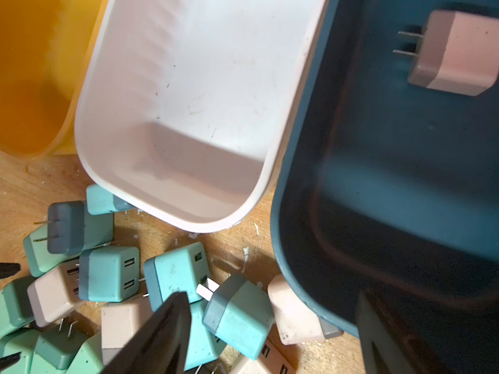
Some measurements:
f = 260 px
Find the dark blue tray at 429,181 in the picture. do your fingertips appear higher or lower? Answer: lower
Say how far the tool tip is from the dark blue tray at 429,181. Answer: 145 mm
